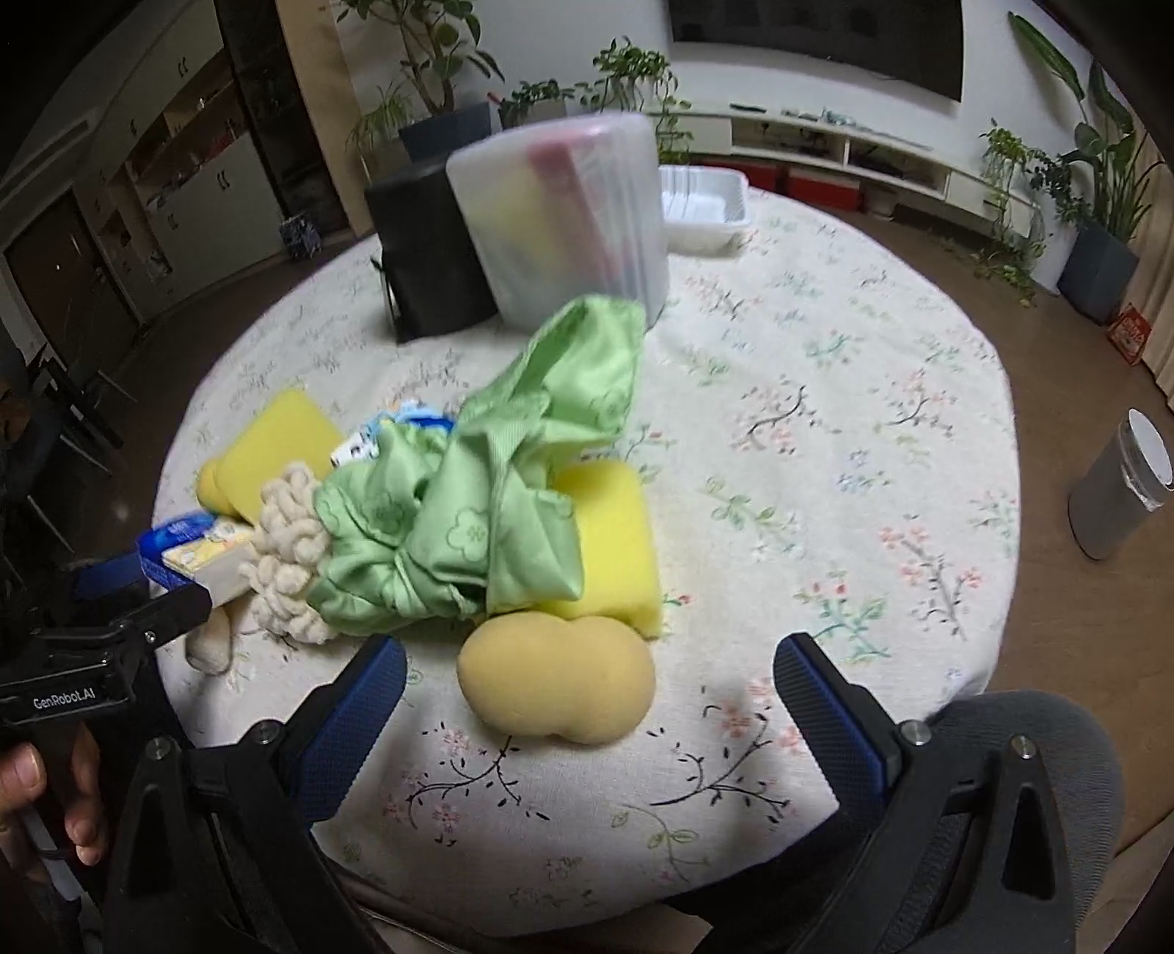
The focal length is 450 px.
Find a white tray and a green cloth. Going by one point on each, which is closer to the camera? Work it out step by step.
White tray: at (706, 203), depth: about 37.4 cm
Green cloth: at (450, 525), depth: about 10.7 cm
Compare the depths: 10.7 < 37.4
Closer: green cloth
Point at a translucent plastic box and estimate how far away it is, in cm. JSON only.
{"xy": [560, 203], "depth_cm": 17.9}
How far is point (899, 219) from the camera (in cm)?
137.4
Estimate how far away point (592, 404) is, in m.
0.14
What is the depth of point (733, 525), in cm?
17.0
